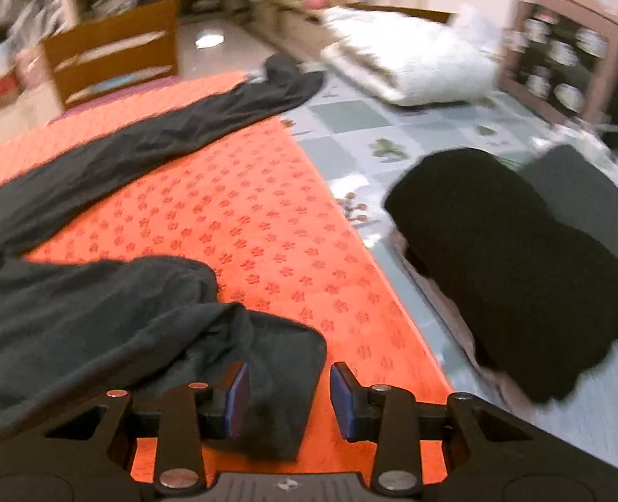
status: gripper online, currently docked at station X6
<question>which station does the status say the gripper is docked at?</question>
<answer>station X6</answer>
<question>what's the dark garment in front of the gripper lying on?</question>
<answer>it's lying on an orange cloth with a small paw print pattern.</answer>
<question>From the camera, how far is the point seen at (284, 370)?</question>
<answer>9.6 inches.</answer>
<question>I'd like the distance from the camera to point (568, 277).</question>
<answer>7.9 inches.</answer>
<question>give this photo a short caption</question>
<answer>dark garment laid out on an orange cloth</answer>
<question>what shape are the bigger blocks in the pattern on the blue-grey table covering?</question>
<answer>squares, like a checked grid</answer>
